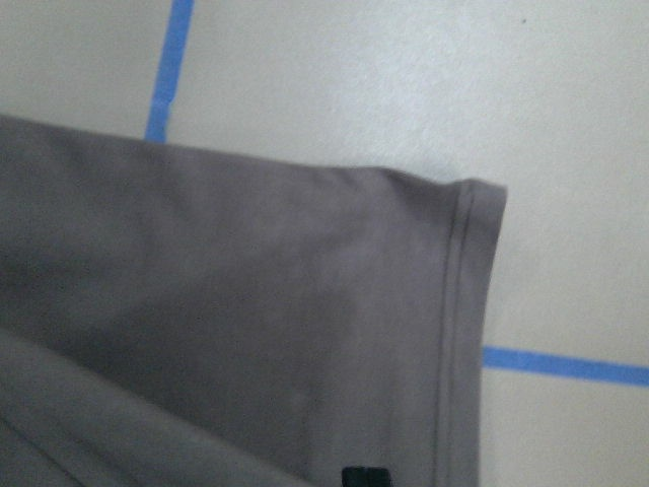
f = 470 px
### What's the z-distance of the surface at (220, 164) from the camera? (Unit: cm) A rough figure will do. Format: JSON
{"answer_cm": 22}

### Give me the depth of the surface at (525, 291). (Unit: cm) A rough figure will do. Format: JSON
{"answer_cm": 23}

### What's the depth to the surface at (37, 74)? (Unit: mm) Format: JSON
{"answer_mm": 209}

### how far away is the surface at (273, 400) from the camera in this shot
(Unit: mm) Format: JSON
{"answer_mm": 202}

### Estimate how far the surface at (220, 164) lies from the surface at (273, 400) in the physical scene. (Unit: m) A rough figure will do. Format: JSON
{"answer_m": 0.11}

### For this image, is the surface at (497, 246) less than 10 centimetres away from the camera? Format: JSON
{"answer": false}

